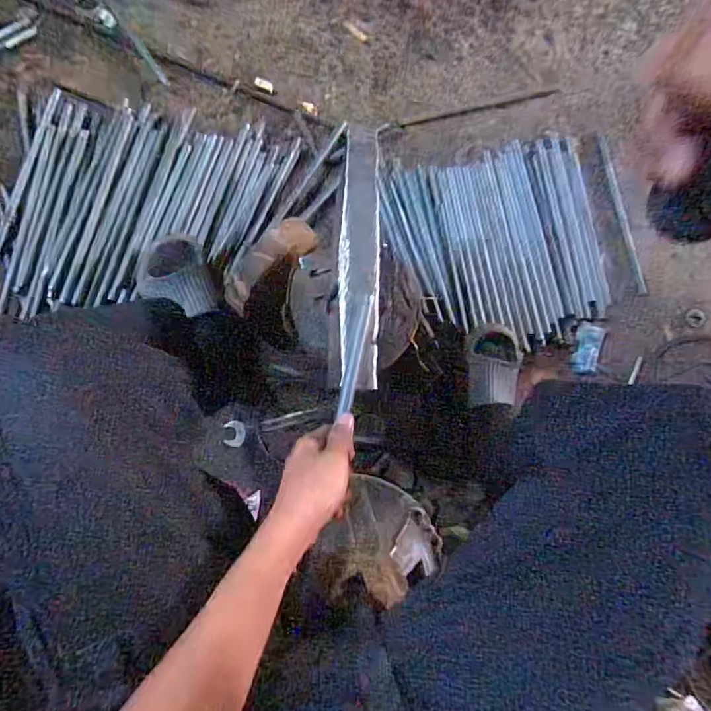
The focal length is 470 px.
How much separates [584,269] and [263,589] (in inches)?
32.54

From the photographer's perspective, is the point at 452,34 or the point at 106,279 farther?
the point at 452,34

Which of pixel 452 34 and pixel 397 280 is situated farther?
pixel 452 34

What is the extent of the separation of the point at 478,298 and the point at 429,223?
0.533ft

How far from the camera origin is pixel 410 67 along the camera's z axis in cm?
93.9

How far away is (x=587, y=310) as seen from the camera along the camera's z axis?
0.91m

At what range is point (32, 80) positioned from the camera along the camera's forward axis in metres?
0.84

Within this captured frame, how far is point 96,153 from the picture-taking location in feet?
2.70

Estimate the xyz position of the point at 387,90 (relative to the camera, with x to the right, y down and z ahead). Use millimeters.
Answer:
(63, -520, 928)

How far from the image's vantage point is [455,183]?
856 mm

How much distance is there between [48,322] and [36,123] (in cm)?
36.4

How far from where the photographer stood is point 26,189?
32.32 inches

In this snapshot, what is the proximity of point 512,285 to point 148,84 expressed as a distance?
0.76 meters

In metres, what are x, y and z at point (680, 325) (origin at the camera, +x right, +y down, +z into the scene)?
(0.627, -0.058, 0.911)

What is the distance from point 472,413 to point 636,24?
0.76 m

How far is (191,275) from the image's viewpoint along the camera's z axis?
782 millimetres

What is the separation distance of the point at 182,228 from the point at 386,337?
397 mm

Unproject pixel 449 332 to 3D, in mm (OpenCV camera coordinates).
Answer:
(163, -41, 816)

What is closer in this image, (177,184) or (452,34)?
(177,184)

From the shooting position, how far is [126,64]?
864mm

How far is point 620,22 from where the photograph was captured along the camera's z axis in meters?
0.87
